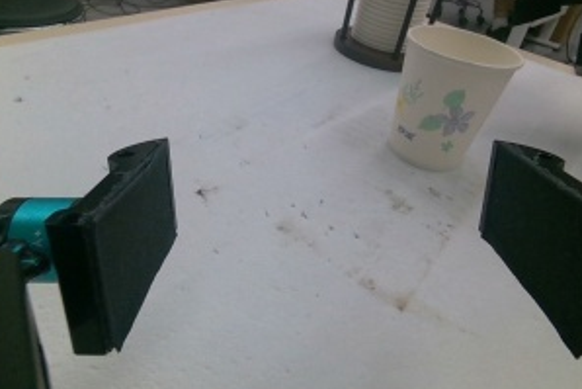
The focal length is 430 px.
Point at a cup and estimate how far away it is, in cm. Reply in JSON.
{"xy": [461, 67], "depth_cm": 24.3}
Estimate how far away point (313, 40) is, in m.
0.473
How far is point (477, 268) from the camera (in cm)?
22.0
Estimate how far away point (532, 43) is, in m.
2.640
